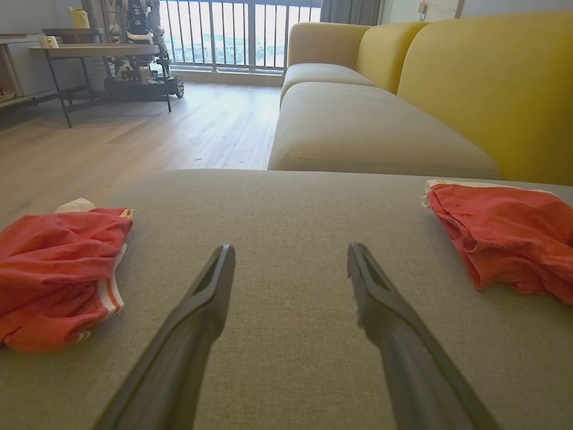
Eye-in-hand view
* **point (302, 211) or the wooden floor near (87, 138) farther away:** the wooden floor near (87, 138)
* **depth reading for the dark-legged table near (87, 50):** 1.81 metres
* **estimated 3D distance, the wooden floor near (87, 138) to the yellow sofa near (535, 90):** 2.10 metres
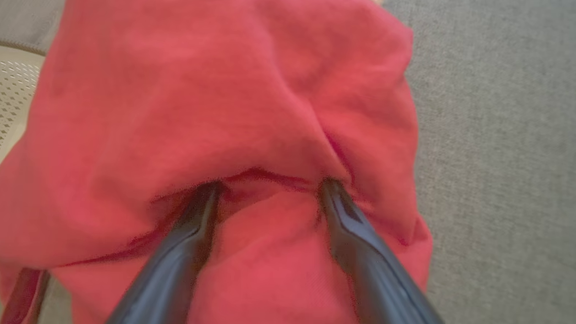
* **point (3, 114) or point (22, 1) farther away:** point (22, 1)
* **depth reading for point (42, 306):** 0.12 metres
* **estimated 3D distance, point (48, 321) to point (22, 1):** 0.77 metres
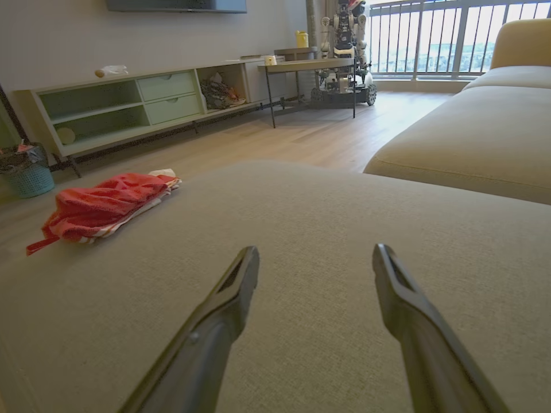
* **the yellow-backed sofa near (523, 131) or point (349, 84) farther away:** point (349, 84)
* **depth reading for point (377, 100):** 3.16 metres
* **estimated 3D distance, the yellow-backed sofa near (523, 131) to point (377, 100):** 2.82 metres
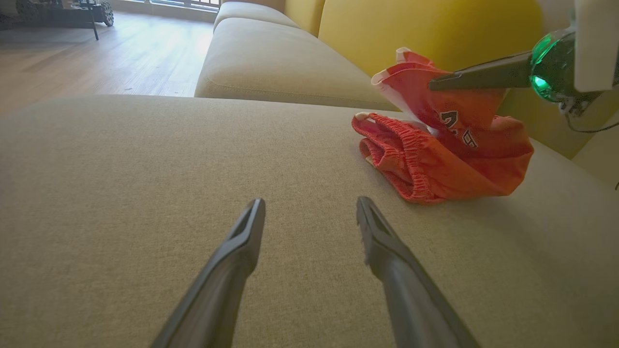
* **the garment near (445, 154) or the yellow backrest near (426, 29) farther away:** the yellow backrest
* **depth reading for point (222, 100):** 0.38 metres
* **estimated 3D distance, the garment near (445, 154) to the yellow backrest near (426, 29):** 0.61 metres
